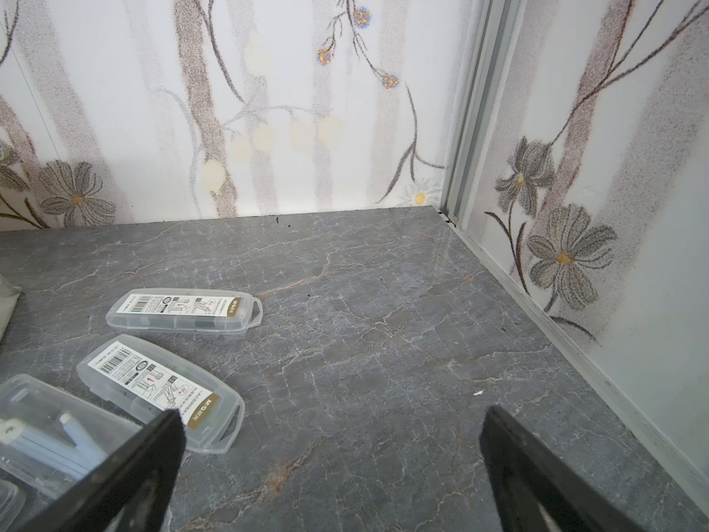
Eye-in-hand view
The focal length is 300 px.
does the barcode label at <159, 392> fall within 0.29 meters of gripper tips
Yes or no?
yes
left or right to line up w/ the pale blue compass at <44, 445>?
left
What's the image-vertical offset of the pale blue compass at <44, 445> from the gripper's line in the wrist camera? Use meters.
0.101 meters down
Along the gripper's pointing direction, would the pale blue compass at <44, 445> lie beyond a 0.12 meters advance? Yes or no?
no
